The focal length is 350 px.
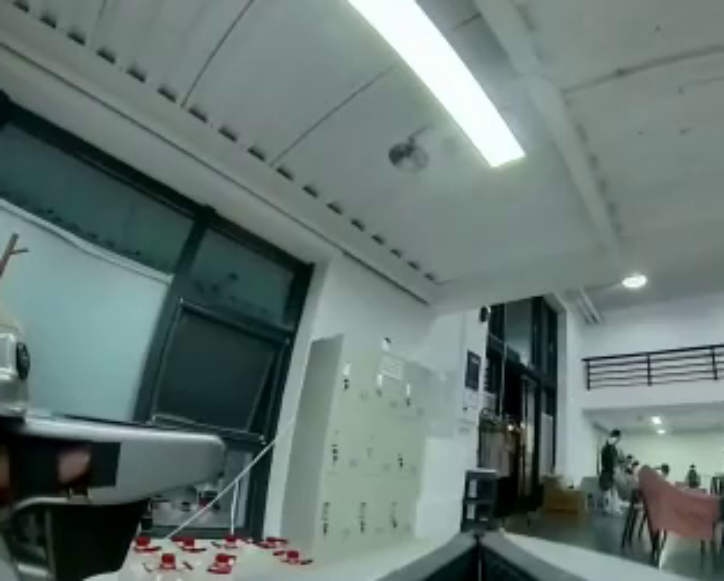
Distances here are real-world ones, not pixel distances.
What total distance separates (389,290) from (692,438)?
539.7 centimetres

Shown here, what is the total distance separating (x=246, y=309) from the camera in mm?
2860

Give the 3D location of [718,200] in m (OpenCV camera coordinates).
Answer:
(2.376, -0.788, 1.655)

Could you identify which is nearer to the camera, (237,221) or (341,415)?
(341,415)

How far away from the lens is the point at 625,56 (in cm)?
127.9

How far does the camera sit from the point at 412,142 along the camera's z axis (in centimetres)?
181.0

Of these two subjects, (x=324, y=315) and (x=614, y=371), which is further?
(x=614, y=371)

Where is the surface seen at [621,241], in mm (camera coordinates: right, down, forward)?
(2018, -481, 2331)

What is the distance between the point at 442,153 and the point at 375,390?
163.9 centimetres

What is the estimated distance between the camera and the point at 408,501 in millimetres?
2330

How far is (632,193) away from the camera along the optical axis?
6.400 ft

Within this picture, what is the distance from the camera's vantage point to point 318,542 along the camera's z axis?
6.031 feet

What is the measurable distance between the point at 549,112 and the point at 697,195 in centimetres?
136.9

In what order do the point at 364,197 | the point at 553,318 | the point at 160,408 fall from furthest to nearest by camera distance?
the point at 553,318 > the point at 364,197 > the point at 160,408

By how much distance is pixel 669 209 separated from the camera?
1918 millimetres

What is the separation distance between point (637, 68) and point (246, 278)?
9.593ft

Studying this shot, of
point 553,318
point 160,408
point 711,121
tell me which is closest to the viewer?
point 711,121

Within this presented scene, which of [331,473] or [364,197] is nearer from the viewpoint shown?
[331,473]

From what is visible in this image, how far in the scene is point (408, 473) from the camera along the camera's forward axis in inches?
94.21

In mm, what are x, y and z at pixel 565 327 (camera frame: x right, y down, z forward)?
(3261, 523, 5023)

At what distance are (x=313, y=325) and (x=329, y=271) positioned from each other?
469 millimetres

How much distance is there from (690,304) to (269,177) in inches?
234.16

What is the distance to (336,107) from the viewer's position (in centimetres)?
210.5
